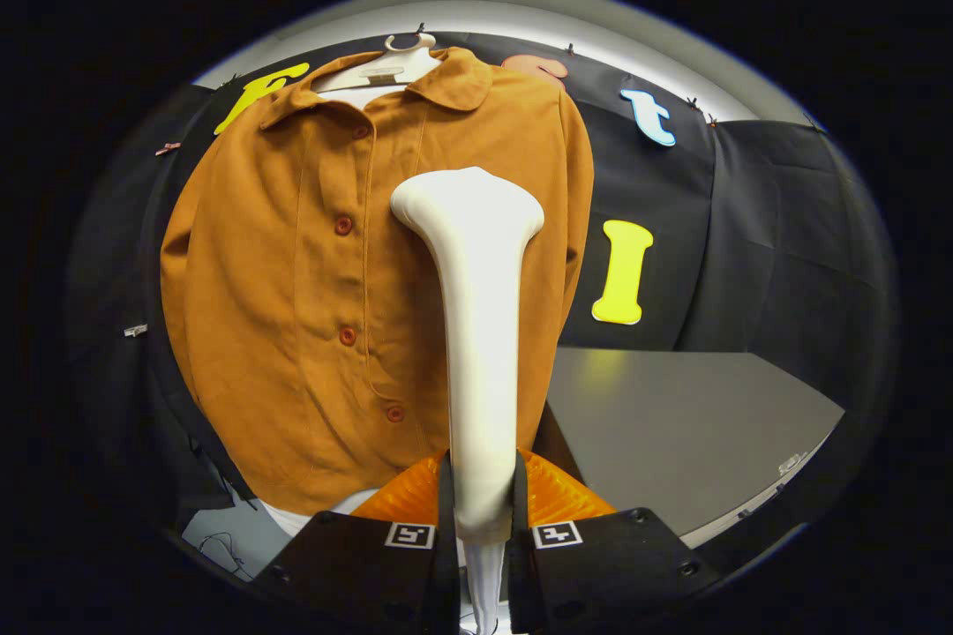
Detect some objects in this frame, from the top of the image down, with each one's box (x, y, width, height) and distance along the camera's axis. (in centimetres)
brown button-up shirt: [161, 48, 433, 466], 19.5 cm
yellow letter: [592, 220, 61, 105], 71.0 cm

